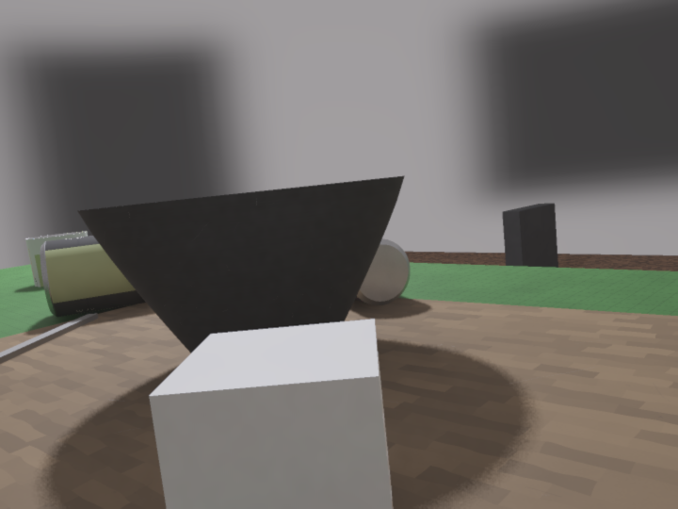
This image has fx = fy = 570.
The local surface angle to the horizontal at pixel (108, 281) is 81°.
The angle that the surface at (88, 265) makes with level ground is 72°.
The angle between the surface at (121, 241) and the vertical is 27°.
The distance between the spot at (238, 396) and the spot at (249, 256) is 5.5 inches.
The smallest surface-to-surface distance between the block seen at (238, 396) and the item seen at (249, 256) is 3.2 inches.
